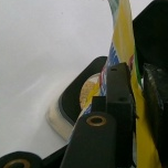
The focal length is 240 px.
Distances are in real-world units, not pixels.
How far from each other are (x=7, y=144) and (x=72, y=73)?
4.34 inches

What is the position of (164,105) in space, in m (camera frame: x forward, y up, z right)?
(0.077, -0.007, 0.027)

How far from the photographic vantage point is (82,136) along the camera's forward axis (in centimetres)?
6.8

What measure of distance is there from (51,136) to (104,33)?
15.8 cm

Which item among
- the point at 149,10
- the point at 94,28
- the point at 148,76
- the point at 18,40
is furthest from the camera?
the point at 94,28

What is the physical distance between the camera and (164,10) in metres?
0.18

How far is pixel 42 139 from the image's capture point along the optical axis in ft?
0.90

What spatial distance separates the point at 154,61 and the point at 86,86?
6.7 cm

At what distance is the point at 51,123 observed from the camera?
0.27 m

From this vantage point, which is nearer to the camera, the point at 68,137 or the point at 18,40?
the point at 68,137

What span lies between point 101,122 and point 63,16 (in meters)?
0.27

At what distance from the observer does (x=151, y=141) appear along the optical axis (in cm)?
8.7

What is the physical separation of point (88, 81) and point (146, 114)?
0.13 meters

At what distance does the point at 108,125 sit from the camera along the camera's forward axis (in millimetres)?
72

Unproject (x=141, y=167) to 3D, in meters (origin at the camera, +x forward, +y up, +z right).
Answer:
(0.079, -0.028, 0.020)

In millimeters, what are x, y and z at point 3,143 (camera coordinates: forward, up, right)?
(263, -62, -83)

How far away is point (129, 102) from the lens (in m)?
0.08

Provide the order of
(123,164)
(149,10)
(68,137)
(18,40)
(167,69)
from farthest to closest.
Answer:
(18,40), (68,137), (167,69), (149,10), (123,164)

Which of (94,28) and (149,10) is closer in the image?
(149,10)

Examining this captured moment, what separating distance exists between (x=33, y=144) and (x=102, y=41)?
0.529 ft

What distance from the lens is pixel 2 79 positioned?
280mm

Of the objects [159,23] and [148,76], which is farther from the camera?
[159,23]

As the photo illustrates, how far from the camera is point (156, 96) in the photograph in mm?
84
